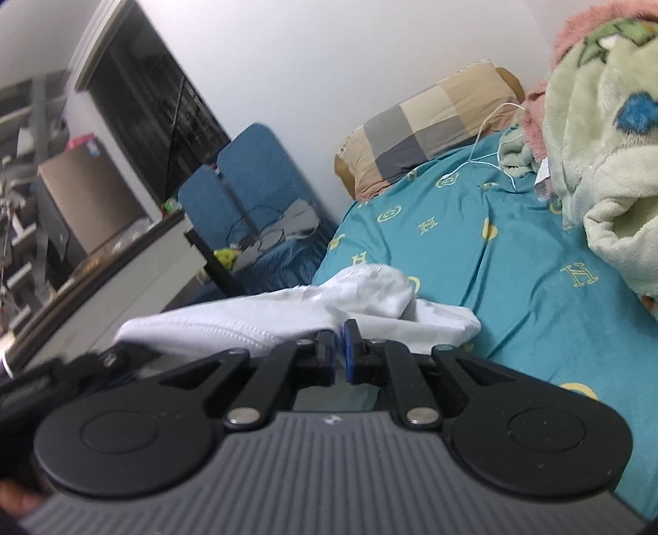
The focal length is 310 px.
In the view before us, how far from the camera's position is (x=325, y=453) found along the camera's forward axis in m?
0.046

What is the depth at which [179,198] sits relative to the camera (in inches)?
62.91

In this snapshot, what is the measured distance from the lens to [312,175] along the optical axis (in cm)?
144.9

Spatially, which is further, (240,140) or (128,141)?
(128,141)

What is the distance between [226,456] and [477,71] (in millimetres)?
1224

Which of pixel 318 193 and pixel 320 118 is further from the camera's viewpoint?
pixel 318 193

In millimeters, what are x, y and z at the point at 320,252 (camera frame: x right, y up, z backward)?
(-58, 16, -1276)

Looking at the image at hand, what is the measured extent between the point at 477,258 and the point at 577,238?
172 millimetres

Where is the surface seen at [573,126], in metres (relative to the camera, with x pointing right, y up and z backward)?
(0.271, 0.146, -0.246)

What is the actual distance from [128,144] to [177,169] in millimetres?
568

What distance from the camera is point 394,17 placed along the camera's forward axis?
0.962 meters

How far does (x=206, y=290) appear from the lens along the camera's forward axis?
134.9cm

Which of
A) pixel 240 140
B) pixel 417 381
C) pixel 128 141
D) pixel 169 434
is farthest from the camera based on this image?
pixel 128 141

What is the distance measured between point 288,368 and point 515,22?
4.711ft

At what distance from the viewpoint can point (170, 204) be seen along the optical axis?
1814mm

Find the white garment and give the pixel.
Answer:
(288,317)

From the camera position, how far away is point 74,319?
1.673 ft

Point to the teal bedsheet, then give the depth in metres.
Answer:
(514, 264), 0.388 metres

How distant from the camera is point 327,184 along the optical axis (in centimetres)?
145.0
